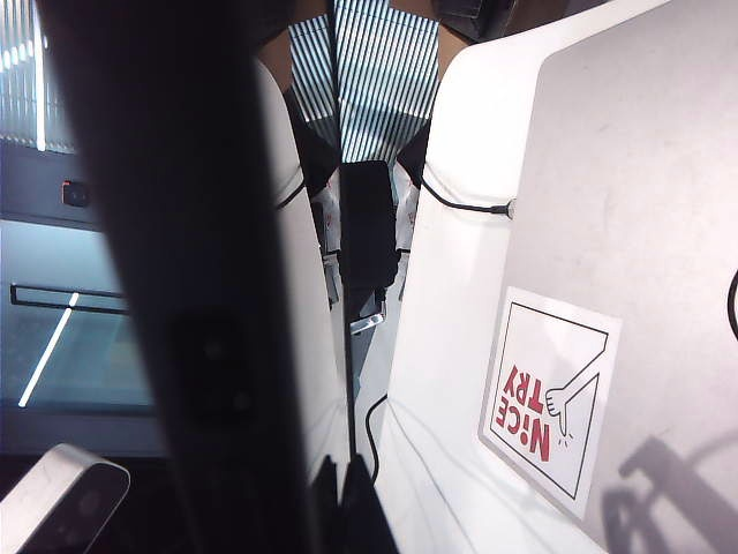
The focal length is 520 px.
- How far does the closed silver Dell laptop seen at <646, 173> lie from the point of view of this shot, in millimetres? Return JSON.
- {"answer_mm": 218}
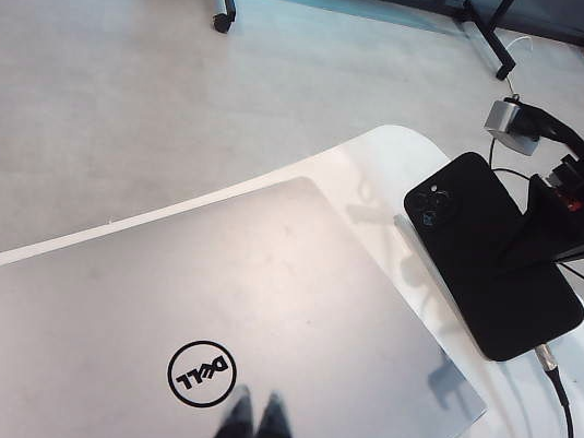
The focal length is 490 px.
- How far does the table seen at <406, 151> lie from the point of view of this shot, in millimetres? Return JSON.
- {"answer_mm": 529}
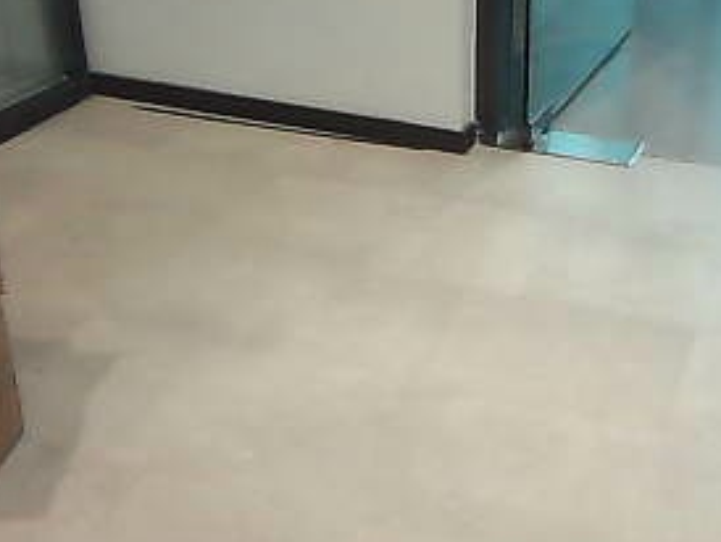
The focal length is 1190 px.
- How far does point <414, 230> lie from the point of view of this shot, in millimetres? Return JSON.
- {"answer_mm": 2296}
